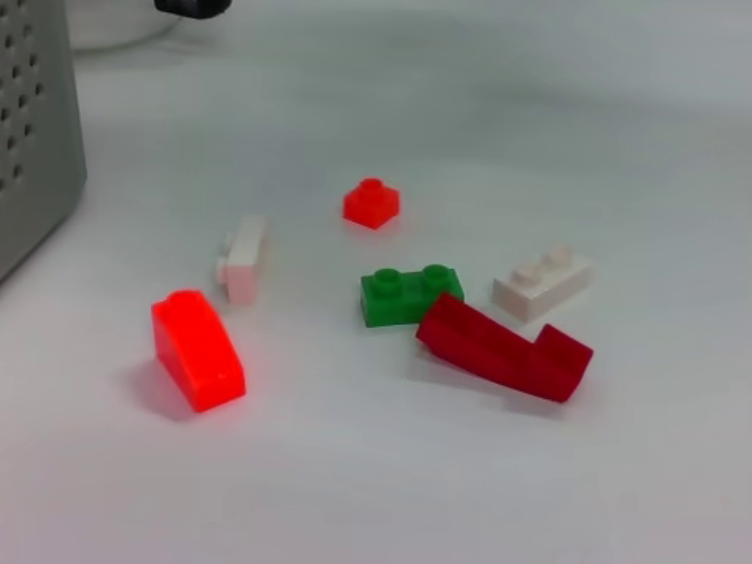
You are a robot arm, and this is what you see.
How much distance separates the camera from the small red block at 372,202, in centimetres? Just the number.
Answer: 35.3
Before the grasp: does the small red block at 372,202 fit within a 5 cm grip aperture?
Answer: yes
